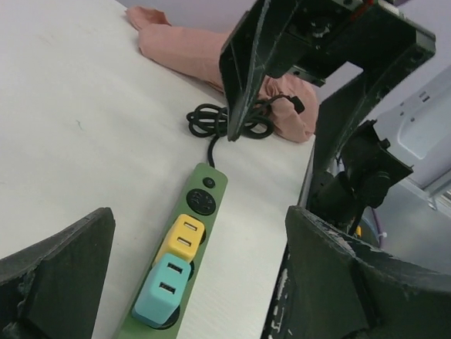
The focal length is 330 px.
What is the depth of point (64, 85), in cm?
45.5
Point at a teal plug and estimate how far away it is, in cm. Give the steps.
Location: (163, 288)
Edges: (146, 324), (179, 258)
Size in the image = sqrt((179 - 146)**2 + (324 - 258)**2) = 74 px
True size ~ 5.7 cm
Depth = focal length * true size / size in the image = 330 * 5.7 / 74 = 25.4 cm
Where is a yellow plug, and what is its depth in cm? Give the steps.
Location: (181, 242)
Edges: (166, 237), (196, 252)
Size in the image = sqrt((196 - 166)**2 + (252 - 237)**2) = 34 px
True size ~ 2.8 cm
Depth = focal length * true size / size in the image = 330 * 2.8 / 34 = 27.2 cm
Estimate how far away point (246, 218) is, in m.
0.441
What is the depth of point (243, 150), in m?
0.542
